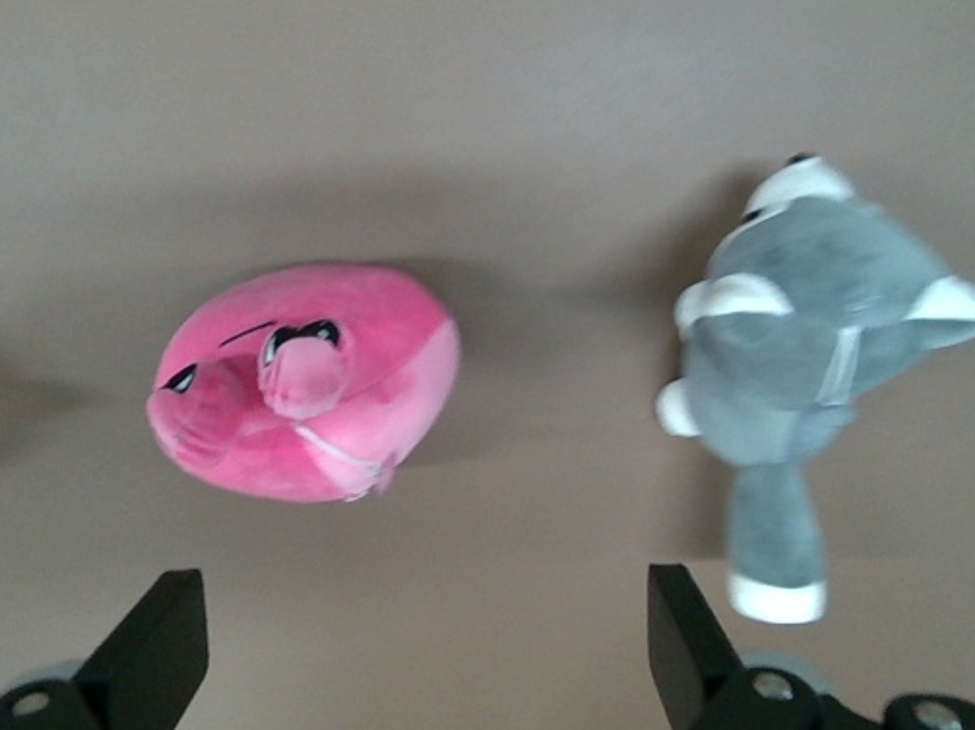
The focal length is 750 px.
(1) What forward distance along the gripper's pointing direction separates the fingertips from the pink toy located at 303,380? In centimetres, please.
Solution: 18.6 cm
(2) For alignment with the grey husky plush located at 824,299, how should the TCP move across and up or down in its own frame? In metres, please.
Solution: 0.182 m right / 0.040 m up
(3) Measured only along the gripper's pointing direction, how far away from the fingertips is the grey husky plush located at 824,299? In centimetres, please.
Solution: 20.6 cm
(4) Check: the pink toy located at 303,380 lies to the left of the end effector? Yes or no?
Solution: yes
